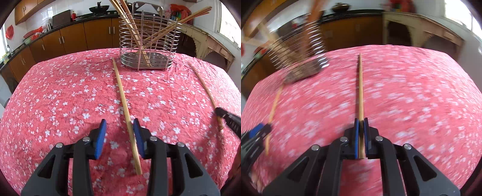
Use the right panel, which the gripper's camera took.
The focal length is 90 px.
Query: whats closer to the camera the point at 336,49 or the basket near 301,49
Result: The nearer one is the basket near 301,49.
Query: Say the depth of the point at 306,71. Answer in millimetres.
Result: That's 206 millimetres.
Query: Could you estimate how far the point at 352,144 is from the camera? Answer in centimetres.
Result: It's about 7.5 centimetres away.
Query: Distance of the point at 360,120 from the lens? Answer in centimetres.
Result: The point at 360,120 sits about 12.4 centimetres away.
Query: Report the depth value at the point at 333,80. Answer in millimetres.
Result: It's 189 millimetres away.
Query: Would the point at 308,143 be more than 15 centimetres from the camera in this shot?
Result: no
